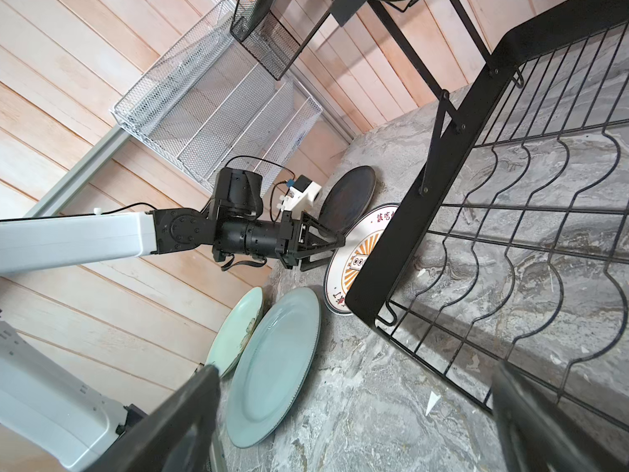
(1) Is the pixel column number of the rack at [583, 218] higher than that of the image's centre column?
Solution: yes
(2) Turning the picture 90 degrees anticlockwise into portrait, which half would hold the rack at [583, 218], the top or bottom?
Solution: top
